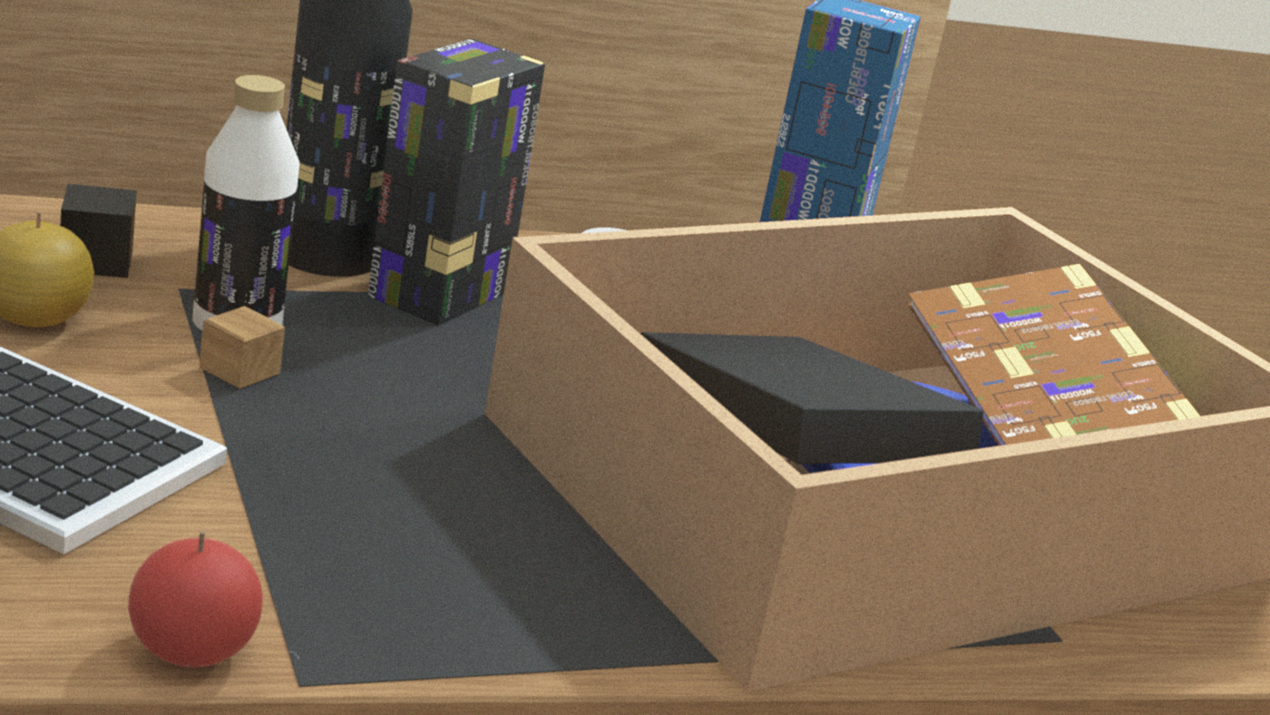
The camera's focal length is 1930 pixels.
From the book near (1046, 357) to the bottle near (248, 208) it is 0.50 metres.
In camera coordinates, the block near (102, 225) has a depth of 1.27 metres.
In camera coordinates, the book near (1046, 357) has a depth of 1.18 metres.
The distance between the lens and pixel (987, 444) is 1.21 metres.
